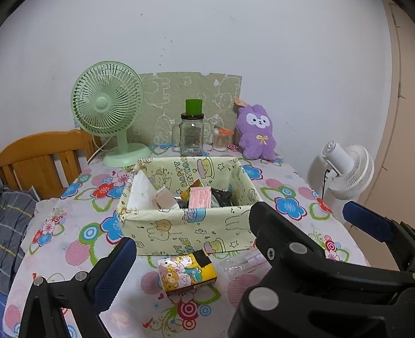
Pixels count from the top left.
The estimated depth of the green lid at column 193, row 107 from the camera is 510 mm.
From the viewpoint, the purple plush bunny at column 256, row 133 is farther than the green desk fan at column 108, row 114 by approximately 183 mm.
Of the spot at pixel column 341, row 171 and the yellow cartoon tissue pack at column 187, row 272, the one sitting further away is the spot at pixel column 341, row 171.
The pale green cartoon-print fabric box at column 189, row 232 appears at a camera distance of 220 mm.
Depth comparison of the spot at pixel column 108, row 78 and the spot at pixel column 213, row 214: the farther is the spot at pixel column 108, row 78.
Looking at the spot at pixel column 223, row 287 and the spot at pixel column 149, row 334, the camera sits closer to the spot at pixel column 149, row 334.
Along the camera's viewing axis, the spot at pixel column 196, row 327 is 149 mm out.
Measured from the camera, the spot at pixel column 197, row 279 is 192 mm away.
